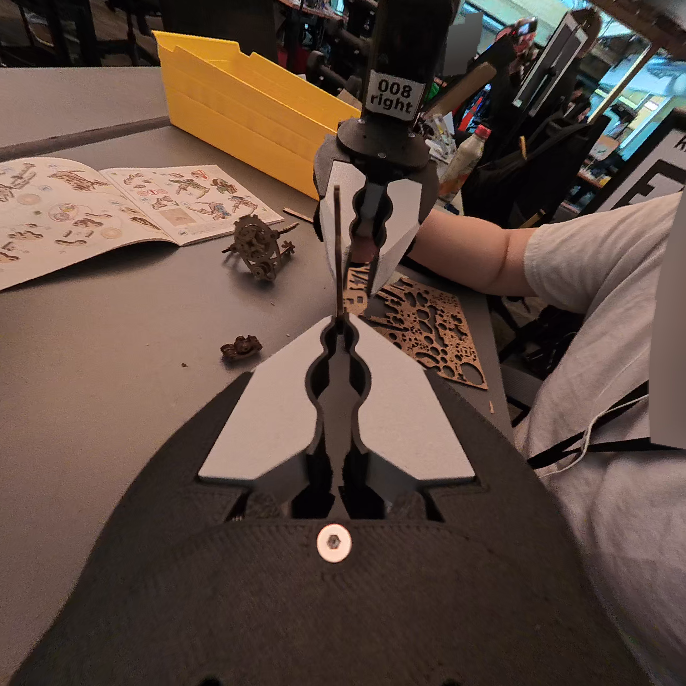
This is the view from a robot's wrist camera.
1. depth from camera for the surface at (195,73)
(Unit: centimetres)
39.1
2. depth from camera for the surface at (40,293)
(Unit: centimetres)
21.4
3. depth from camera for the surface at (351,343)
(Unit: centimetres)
12.2
